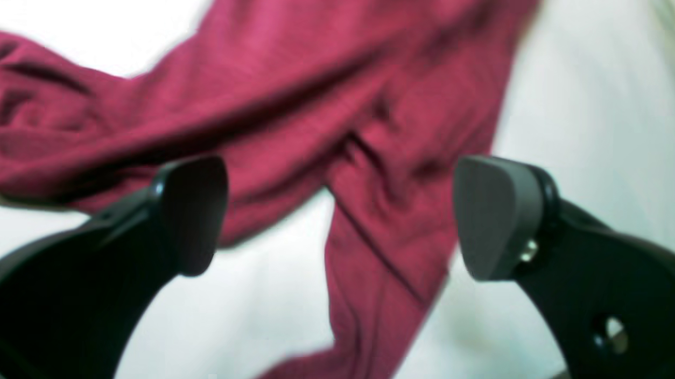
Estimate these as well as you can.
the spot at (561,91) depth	26.0cm
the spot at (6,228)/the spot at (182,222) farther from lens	the spot at (6,228)
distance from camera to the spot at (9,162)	16.7cm
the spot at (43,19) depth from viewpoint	18.1cm
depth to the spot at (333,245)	20.4cm
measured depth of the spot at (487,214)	7.3cm
